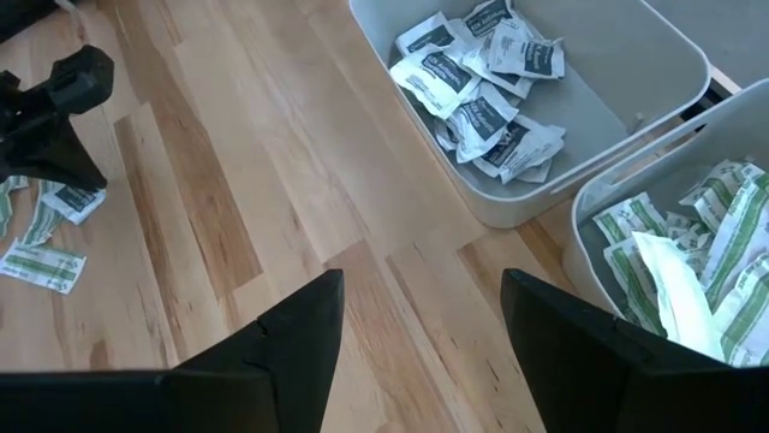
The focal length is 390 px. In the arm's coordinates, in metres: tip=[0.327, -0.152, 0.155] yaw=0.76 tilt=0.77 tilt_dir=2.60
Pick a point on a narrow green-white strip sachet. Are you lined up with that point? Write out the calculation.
Narrow green-white strip sachet: at (46, 266)
Where the gripper would land if lowered straight down: (469, 333)
Gap right in the image ≈ -0.372 m
Gap up in the image ≈ 0.063 m
Image right, in the arm's axes = (cos(yaw), sin(yaw)) = (cos(0.76), sin(0.76)) = (0.725, 0.689)
Image up, in the arm's axes = (-sin(yaw), cos(yaw)) = (-0.689, 0.725)
Move = gap right · image right + gap up · image up = -0.372 · (0.725, 0.689) + 0.063 · (-0.689, 0.725) = (-0.313, -0.211) m
New position = tip + move = (0.327, -0.152) + (-0.313, -0.211) = (0.014, -0.363) m
Length of the move = √((-0.313)² + (-0.211)²) = 0.377 m
Lined up (within 0.02 m)? 0.377 ≥ 0.02, so no
